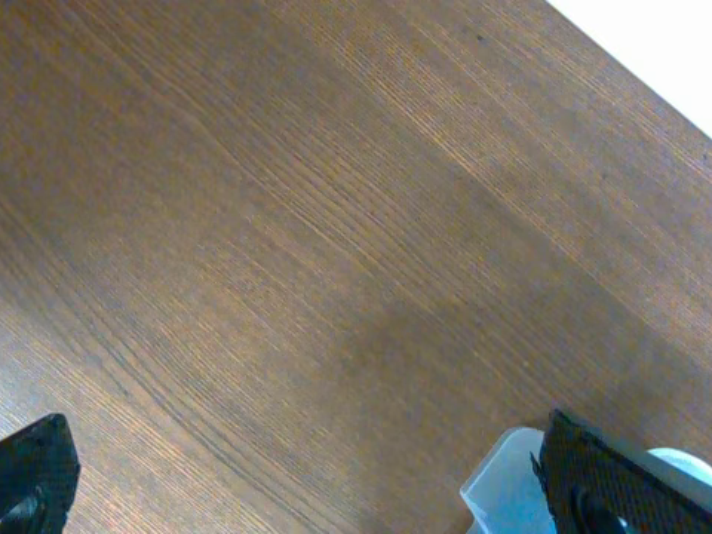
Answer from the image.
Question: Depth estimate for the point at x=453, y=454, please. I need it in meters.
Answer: 0.346 meters

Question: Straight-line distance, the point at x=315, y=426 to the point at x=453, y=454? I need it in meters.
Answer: 0.100 meters

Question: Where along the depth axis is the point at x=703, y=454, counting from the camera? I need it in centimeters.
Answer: 37.5 centimeters

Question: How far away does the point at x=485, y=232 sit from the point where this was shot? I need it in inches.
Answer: 14.3 inches

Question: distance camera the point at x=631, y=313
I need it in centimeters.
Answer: 37.6 centimeters

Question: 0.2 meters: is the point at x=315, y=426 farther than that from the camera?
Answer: yes

